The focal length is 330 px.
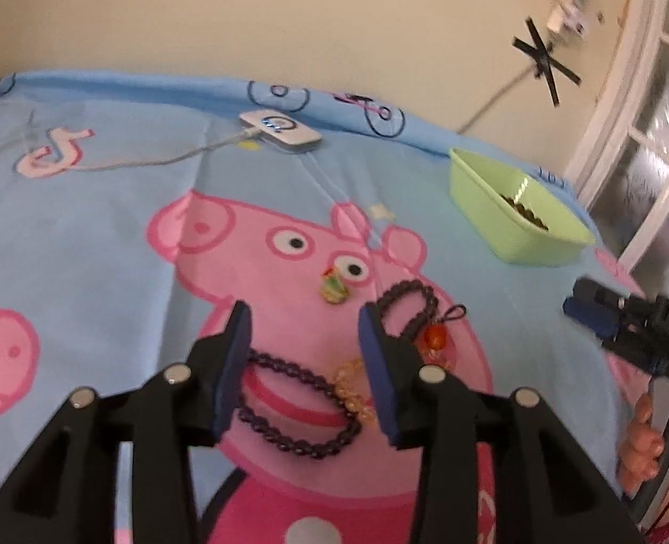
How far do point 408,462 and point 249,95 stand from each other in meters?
0.414

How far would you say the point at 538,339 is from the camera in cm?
23.3

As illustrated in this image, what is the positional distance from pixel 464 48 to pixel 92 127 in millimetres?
538

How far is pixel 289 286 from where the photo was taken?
20.0 centimetres

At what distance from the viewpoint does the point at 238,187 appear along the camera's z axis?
258 millimetres

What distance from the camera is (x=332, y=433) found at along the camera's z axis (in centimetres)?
14.2

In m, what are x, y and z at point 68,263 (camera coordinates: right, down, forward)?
(-0.157, 0.000, 0.149)

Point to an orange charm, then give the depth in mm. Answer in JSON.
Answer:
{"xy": [435, 336], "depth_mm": 185}

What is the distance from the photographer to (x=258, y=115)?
1.190ft

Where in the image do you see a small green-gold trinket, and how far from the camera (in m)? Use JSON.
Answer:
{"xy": [334, 288], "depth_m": 0.200}

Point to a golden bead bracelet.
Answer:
[352,392]

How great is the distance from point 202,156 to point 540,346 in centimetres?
34.3

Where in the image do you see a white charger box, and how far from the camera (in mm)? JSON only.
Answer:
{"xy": [279, 130], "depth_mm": 343}

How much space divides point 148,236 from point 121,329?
0.073 metres

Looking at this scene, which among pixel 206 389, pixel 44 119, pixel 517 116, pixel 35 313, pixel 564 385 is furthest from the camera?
pixel 517 116

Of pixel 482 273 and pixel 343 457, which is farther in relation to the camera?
pixel 482 273

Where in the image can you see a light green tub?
(517, 213)

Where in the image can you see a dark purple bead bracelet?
(299,410)

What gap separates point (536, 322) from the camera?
0.249 metres

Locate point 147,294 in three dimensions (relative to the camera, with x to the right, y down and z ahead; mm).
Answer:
(-101, 14, 158)

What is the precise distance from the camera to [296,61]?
381 mm

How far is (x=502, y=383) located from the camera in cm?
19.1

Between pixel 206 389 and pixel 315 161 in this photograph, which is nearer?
pixel 206 389
